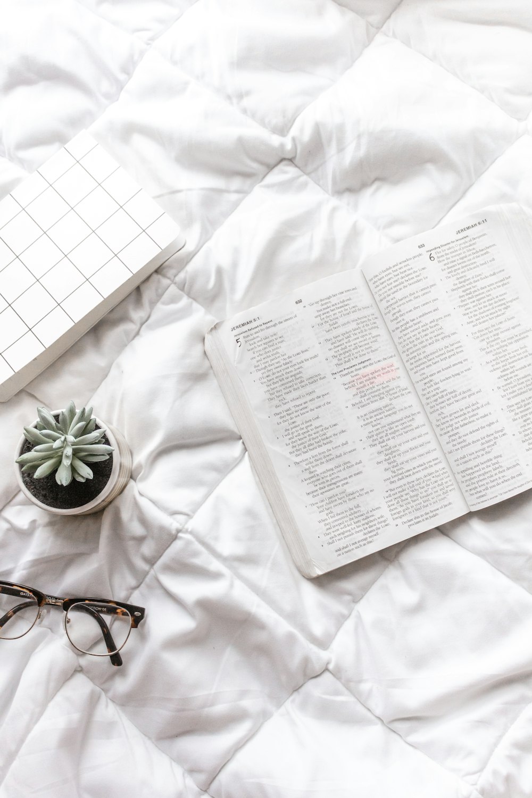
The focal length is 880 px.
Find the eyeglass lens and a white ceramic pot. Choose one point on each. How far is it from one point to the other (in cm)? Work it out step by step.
Eyeglass lens: pixel (97, 628), depth ≈ 66.0 cm
White ceramic pot: pixel (110, 484), depth ≈ 62.9 cm
Gap across the image ≈ 11.2 cm
Depth gap = 66.0 - 62.9 = 3.1 cm
Distance = sqrt(gap across the image^2 + depth gap^2) = sqrt(11.2^2 + 3.1^2) = 11.6 cm
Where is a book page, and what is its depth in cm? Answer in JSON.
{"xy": [340, 421], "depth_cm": 68.0}
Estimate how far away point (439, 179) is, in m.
0.70
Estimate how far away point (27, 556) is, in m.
0.68
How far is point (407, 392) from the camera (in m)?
0.68
